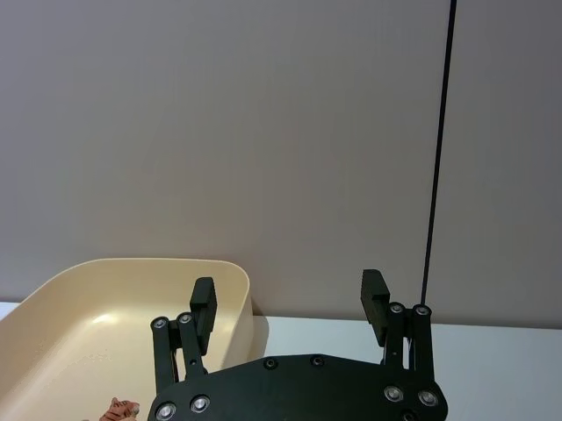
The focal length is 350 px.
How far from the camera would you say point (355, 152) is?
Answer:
30.1 cm
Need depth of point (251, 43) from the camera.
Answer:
27.0 cm
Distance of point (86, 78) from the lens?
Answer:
30.7 cm
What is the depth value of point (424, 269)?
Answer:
35.5 cm
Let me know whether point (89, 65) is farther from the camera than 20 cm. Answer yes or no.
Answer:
Yes
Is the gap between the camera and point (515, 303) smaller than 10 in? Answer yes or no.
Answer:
No
